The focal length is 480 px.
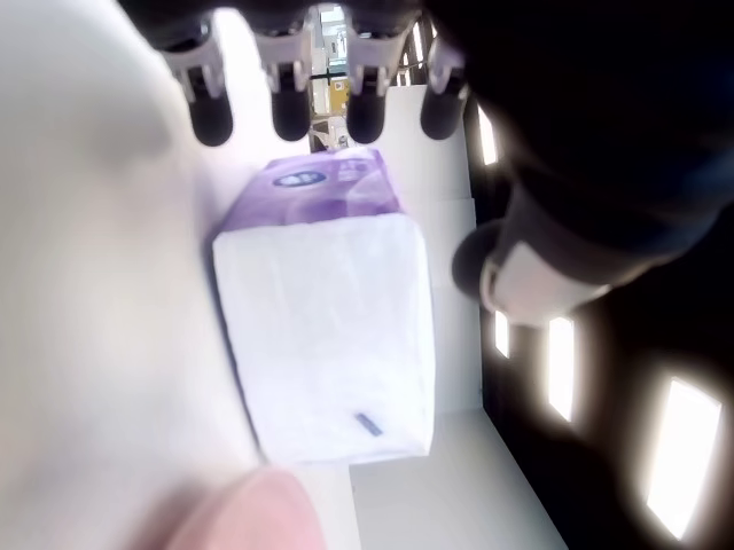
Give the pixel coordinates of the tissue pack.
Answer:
[327,332]

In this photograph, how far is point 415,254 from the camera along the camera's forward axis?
0.15 metres
